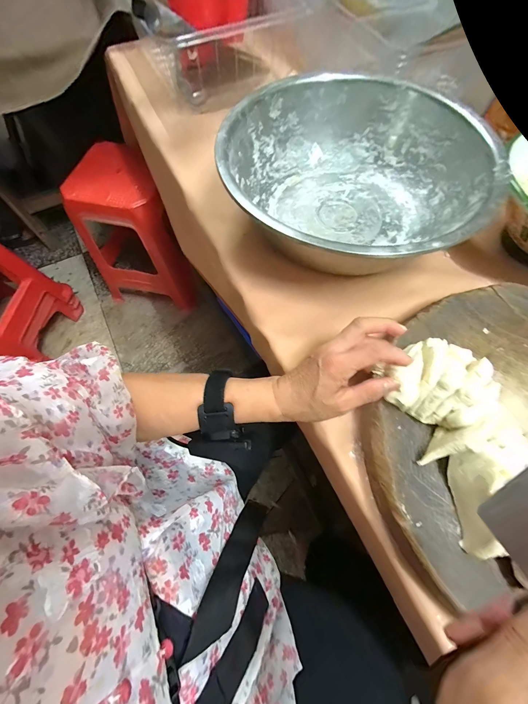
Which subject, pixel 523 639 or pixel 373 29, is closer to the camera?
pixel 523 639

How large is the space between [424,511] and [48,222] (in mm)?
1642

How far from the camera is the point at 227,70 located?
51.7 centimetres

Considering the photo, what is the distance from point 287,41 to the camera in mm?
525

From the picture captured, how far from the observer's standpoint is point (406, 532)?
0.761 feet

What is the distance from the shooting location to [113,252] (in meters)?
1.180

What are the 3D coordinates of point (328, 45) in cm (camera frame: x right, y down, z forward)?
(12.8, -60.5, 54.1)

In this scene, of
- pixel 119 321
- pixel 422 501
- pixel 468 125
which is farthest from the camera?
pixel 119 321

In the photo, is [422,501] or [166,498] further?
[166,498]

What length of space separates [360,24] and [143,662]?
0.902m

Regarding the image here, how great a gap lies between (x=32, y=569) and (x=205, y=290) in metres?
0.984

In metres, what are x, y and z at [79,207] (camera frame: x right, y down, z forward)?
(-0.550, -0.429, 0.814)

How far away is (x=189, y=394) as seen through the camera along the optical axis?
0.273 metres

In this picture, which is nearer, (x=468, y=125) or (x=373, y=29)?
(x=468, y=125)

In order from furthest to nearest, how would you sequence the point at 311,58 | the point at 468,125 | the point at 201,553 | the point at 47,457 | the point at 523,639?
the point at 311,58 → the point at 468,125 → the point at 201,553 → the point at 47,457 → the point at 523,639

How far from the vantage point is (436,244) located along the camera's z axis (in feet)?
0.886

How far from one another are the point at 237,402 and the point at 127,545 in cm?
13.6

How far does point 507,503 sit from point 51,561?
0.927 feet

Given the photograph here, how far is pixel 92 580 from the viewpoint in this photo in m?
0.164

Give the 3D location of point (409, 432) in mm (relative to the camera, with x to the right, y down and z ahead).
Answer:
(140, 78, 262)

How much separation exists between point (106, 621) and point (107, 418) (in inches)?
5.28

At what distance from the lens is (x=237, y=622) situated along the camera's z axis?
0.832ft

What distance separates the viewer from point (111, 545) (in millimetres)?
184
